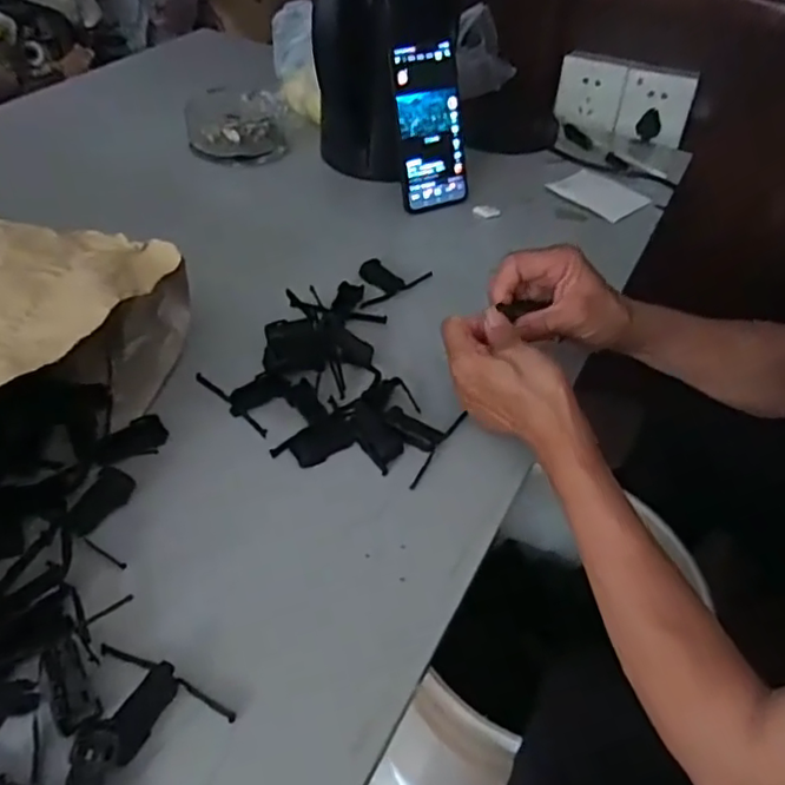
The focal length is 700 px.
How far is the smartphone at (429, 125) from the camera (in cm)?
72.8
